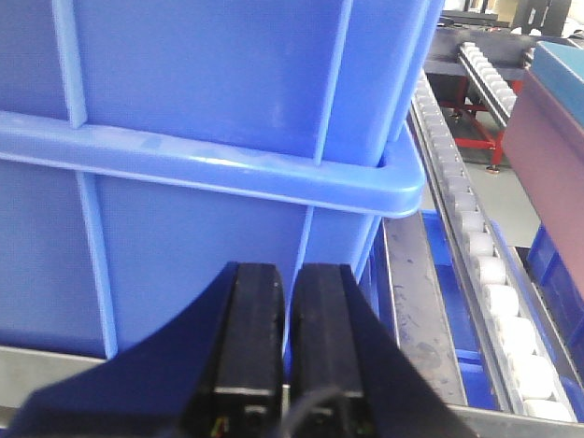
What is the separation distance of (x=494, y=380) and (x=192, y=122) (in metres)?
0.280

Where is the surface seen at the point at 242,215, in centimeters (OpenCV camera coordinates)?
(-2.5, -0.2, 23.1)

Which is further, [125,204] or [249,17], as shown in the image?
[125,204]

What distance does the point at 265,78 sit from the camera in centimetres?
19.8

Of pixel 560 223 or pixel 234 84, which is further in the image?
pixel 560 223

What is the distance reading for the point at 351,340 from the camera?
8.7 centimetres

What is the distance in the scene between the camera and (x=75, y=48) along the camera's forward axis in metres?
0.193

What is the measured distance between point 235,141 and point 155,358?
0.499ft

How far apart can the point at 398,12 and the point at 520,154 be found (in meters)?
0.509

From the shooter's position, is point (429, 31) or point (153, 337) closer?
point (153, 337)

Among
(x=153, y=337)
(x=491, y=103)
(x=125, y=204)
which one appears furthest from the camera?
(x=491, y=103)

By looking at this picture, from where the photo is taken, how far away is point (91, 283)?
265 millimetres

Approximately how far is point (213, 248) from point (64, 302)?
0.102m

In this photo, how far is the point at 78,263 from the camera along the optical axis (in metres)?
0.256

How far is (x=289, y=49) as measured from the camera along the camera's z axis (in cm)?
19.0

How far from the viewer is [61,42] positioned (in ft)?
0.613

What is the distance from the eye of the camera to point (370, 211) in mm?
213

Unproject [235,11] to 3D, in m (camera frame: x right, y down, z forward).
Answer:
(-0.022, -0.083, 0.182)

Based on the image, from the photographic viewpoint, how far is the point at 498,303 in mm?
401

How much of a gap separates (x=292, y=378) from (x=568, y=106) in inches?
19.53

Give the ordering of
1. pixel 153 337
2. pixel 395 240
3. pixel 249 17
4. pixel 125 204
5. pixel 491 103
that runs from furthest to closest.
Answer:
pixel 491 103 → pixel 395 240 → pixel 125 204 → pixel 249 17 → pixel 153 337

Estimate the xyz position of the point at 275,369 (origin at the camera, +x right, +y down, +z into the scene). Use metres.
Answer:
(-0.003, 0.026, 0.082)

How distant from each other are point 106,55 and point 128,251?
105mm
